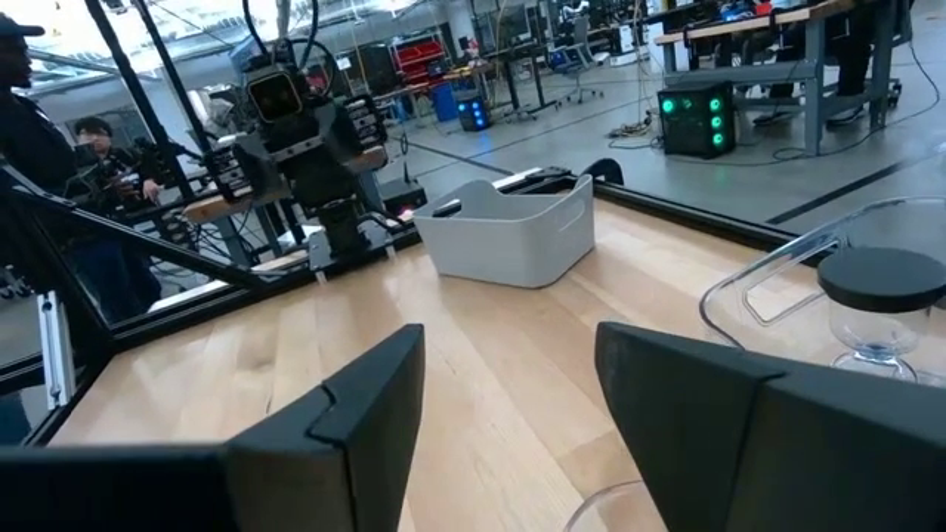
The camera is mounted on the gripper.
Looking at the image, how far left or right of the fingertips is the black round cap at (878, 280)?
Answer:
17.3 centimeters right, roughly.
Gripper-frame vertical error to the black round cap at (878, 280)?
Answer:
The gripper should go 2.6 centimeters down.
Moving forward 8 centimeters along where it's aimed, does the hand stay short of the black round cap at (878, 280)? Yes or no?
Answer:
yes
